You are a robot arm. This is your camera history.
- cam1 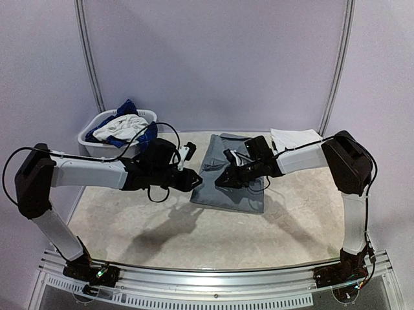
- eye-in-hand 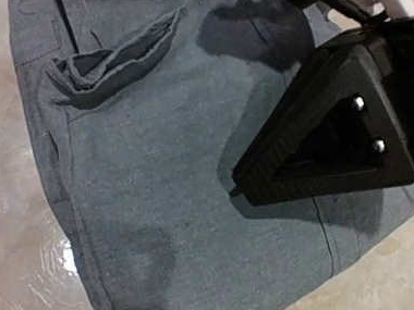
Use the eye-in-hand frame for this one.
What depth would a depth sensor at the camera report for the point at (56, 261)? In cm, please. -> around 19 cm
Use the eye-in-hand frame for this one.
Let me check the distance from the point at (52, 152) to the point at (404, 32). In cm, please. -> around 19 cm
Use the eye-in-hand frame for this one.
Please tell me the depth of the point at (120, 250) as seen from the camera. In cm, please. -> around 16 cm
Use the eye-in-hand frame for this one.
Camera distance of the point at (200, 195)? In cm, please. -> around 18 cm
